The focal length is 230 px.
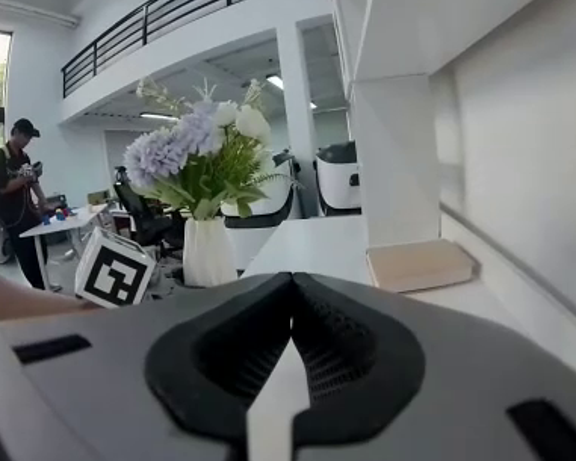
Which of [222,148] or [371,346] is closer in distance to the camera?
[371,346]

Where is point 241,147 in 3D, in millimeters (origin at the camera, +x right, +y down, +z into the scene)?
(-54, -93, 243)

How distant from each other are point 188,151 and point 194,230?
10.5 cm

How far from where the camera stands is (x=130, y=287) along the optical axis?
206 millimetres

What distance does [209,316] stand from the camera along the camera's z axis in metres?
0.078

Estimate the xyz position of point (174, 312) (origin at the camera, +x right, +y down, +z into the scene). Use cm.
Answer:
(-4.0, 3.0, 7.8)

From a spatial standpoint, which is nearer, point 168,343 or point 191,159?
point 168,343

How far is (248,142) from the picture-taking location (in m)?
0.242

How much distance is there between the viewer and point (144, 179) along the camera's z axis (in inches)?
7.67

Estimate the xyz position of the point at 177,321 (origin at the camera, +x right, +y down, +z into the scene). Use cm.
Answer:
(-3.6, 3.1, 7.3)

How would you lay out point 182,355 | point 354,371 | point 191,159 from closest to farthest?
point 182,355 → point 354,371 → point 191,159

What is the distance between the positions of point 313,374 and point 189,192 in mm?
195

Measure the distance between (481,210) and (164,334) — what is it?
505 mm

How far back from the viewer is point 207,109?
190 millimetres

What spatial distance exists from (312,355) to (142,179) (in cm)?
20.3

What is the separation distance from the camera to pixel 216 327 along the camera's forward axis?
0.073m

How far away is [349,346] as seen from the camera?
80mm

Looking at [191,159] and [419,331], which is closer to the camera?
[419,331]

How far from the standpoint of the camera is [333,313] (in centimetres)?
8.7

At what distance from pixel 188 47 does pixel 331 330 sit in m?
2.840

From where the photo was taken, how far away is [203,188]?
235 mm

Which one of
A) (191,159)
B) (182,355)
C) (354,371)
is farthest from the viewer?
(191,159)
